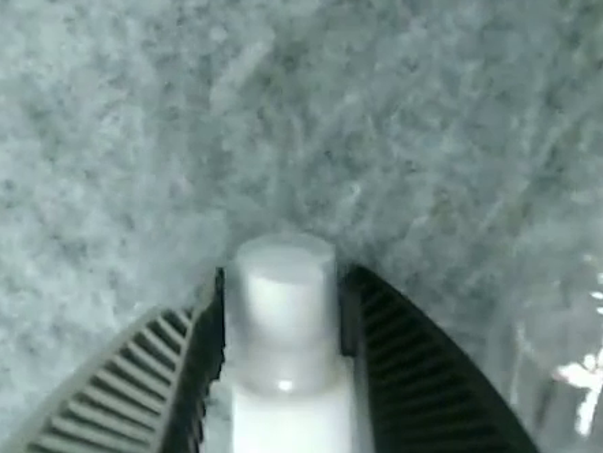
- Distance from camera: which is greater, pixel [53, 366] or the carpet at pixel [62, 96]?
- pixel [53, 366]
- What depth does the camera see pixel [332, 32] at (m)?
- around 0.114 metres
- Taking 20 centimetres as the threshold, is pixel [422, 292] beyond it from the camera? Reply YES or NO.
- NO
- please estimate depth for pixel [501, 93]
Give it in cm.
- around 11.8 centimetres
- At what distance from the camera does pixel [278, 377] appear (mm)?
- around 124 millimetres
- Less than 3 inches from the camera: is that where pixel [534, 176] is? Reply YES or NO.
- NO
